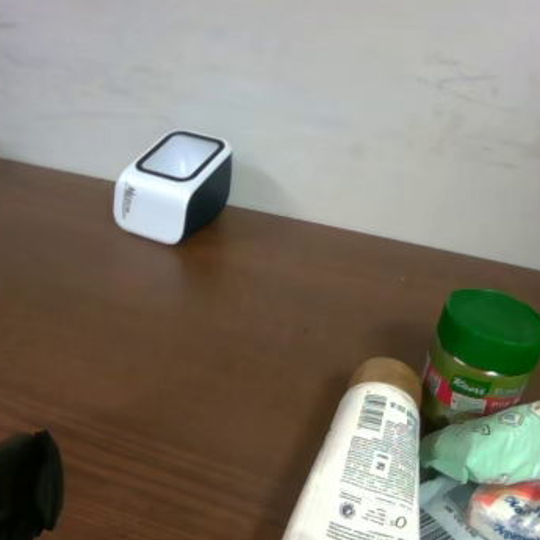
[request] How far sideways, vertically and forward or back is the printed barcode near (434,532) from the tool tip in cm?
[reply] 7.0 to the right; 15.8 down; 11.3 forward
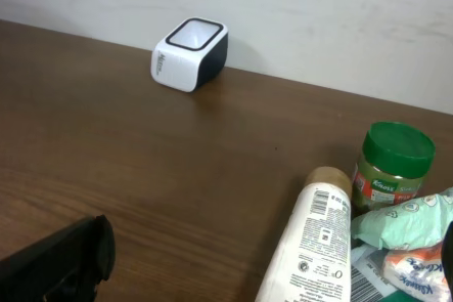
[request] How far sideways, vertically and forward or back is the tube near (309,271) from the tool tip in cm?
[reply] 2.8 to the right; 13.0 down; 9.9 forward
